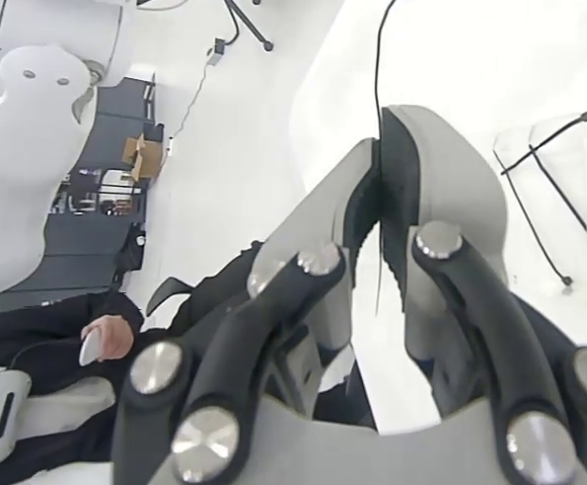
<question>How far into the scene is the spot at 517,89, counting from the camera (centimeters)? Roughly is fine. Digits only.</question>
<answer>26</answer>
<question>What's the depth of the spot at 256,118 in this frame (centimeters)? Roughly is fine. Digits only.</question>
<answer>257</answer>
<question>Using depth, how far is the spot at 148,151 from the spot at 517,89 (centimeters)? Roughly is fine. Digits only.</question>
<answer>467</answer>
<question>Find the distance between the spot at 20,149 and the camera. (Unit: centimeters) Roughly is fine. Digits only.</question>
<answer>37</answer>
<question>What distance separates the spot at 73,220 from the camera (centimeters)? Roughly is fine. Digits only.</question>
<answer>425</answer>
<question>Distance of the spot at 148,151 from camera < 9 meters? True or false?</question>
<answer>true</answer>
